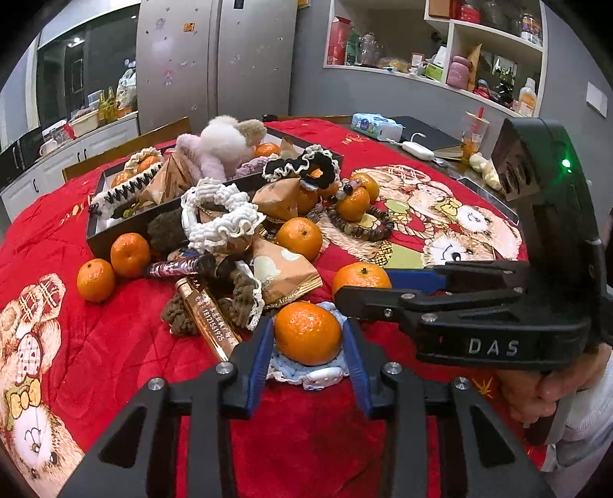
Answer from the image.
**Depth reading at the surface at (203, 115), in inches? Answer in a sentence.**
The camera sees the surface at (203, 115) at a depth of 39.2in.

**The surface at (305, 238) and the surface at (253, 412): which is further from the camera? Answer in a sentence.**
Of the surface at (305, 238) and the surface at (253, 412), the camera is farther from the surface at (305, 238).

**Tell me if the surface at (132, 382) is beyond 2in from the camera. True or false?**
True.

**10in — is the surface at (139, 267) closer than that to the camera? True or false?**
True.

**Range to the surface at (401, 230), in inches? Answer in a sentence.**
The estimated depth of the surface at (401, 230) from the camera is 9.5in.

